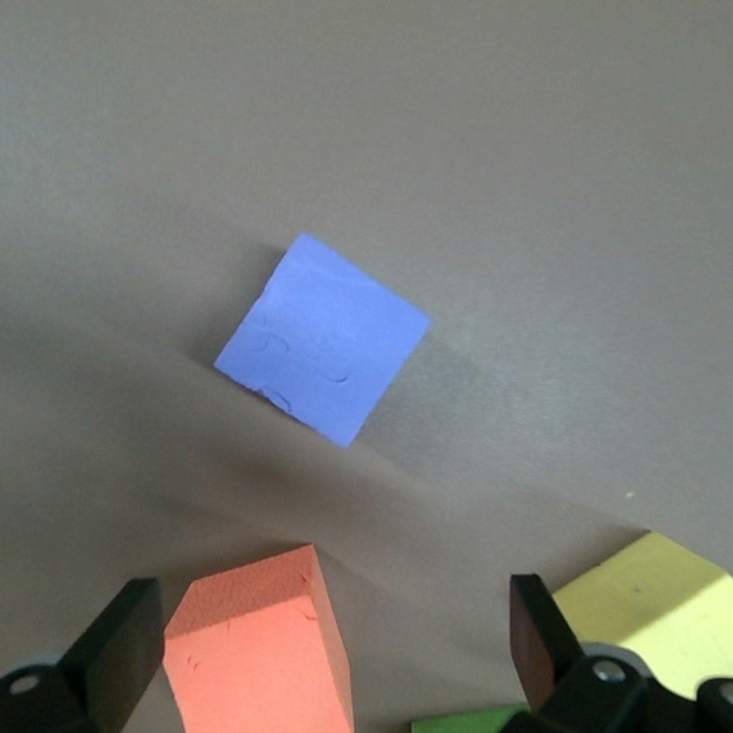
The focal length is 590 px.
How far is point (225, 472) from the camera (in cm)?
27.1
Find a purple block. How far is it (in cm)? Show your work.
Pixel: (322, 342)
Opposite edges: (280, 407), (367, 276)
Size in pixels = sqrt((367 - 280)**2 + (407 - 276)**2) = 157 px
Real size ~ 5.8 cm
Distance = focal length * real size / size in pixels = 590 * 5.8 / 157 = 21.8 cm
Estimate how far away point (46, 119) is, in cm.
26.1
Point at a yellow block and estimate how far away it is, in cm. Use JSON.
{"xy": [658, 602], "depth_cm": 23.8}
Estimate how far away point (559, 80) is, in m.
0.28
